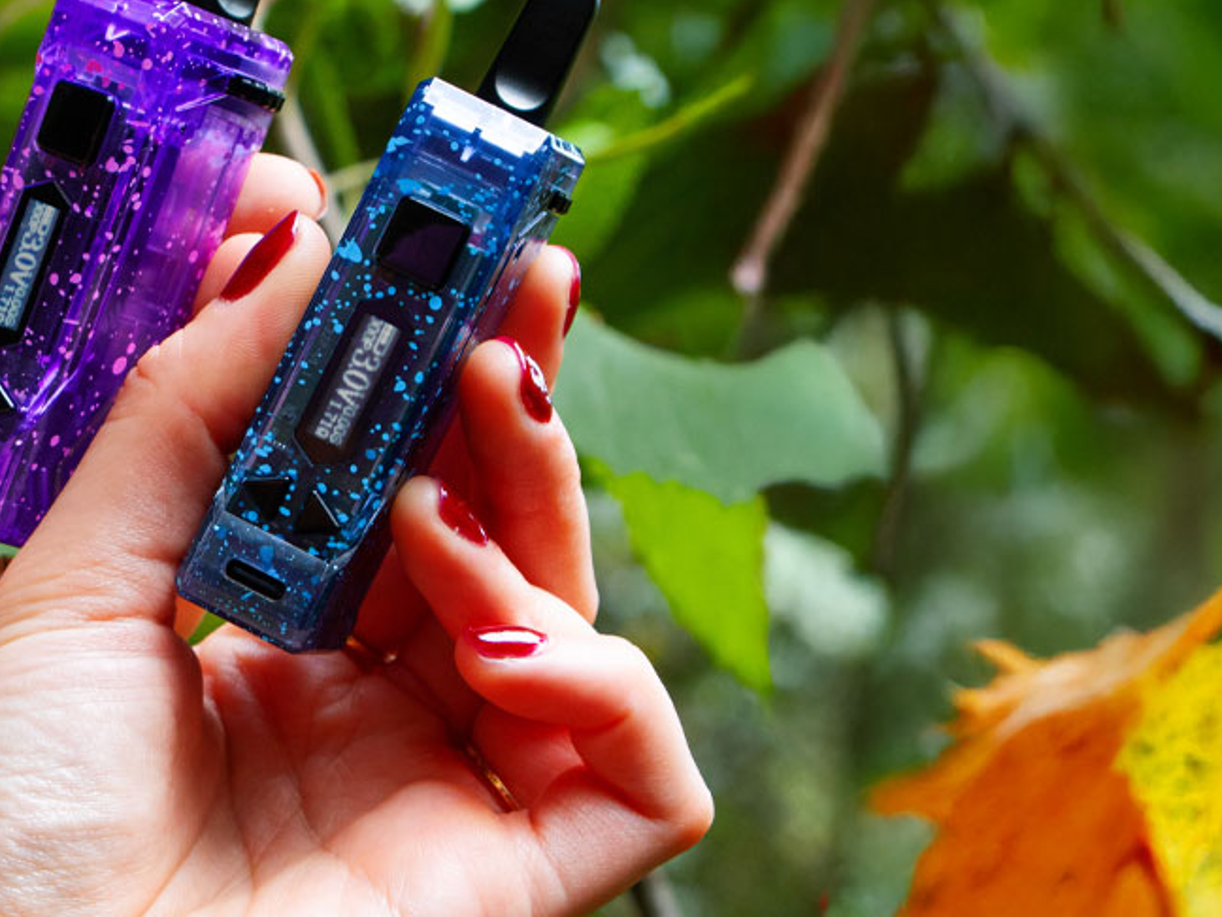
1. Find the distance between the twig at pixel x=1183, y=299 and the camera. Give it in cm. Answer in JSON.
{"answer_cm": 34.0}
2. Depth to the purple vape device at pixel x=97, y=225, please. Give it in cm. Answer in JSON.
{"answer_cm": 26.2}
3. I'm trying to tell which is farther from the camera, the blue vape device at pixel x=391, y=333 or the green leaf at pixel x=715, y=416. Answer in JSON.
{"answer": "green leaf"}
